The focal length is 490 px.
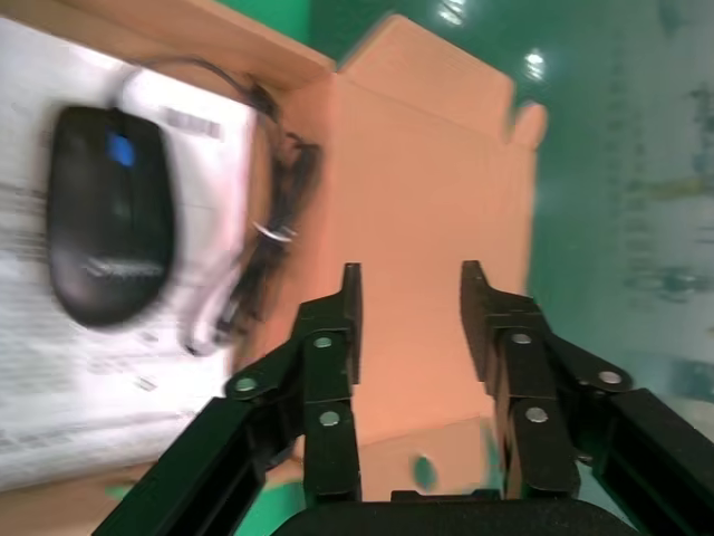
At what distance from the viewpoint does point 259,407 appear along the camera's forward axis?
0.108 metres

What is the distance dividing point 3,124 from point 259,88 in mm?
136

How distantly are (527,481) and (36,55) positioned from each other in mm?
277

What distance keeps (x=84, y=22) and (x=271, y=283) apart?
0.542ft

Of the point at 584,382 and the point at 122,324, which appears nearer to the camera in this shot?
the point at 584,382

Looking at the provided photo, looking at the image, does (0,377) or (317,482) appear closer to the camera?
(317,482)

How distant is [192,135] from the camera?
28.9 cm

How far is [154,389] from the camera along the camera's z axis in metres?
0.277

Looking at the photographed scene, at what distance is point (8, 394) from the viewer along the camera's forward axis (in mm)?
233

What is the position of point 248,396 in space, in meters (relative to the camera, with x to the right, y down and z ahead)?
(-0.024, 0.029, 0.109)

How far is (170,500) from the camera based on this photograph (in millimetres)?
83

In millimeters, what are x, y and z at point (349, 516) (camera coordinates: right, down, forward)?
(-1, 37, 73)

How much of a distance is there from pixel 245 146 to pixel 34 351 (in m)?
0.161

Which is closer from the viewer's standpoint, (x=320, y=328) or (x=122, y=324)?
(x=320, y=328)

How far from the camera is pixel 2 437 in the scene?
0.759 ft

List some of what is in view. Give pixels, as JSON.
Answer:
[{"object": "mouse", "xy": [108, 212]}]

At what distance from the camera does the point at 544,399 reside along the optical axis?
10.1 cm

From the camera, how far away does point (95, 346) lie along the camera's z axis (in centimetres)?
25.6
